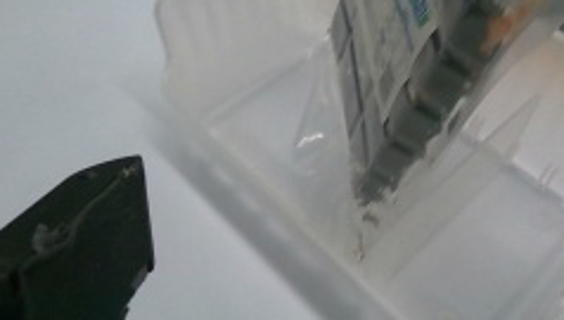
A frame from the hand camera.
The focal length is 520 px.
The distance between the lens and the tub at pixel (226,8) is 303 millimetres.
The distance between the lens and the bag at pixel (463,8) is 158 millimetres.
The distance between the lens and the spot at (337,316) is 257 millimetres.
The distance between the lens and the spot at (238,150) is 324 millimetres.
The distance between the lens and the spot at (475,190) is 281 millimetres.
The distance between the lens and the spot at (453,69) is 172 millimetres.
